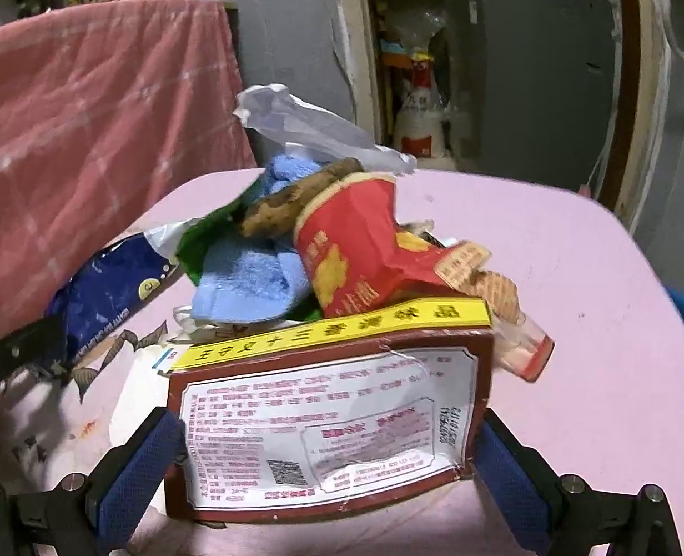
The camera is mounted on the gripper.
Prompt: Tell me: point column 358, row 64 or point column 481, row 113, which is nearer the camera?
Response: point column 358, row 64

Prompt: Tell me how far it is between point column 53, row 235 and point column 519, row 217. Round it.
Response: 39 cm

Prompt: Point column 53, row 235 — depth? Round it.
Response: 22 cm

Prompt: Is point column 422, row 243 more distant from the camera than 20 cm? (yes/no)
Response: no

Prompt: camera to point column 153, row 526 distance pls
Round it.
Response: 8 cm

